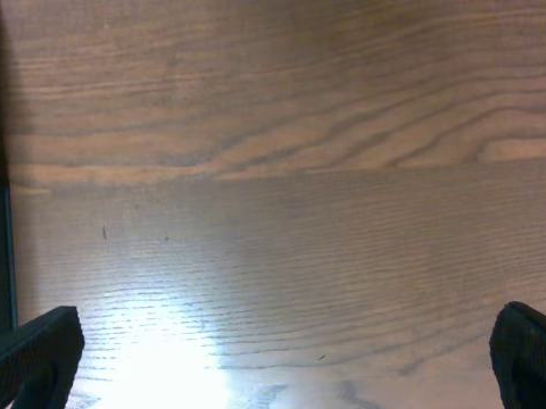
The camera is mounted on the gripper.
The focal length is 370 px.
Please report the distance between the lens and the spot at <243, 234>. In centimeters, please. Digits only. 31.2
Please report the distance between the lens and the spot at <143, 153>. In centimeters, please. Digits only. 30.4
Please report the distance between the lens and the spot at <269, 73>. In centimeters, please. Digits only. 30.6
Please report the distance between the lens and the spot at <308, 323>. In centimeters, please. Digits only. 31.8
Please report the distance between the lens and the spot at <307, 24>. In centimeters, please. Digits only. 30.5
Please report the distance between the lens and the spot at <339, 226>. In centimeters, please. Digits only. 31.5
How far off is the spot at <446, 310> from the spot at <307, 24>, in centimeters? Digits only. 26.9
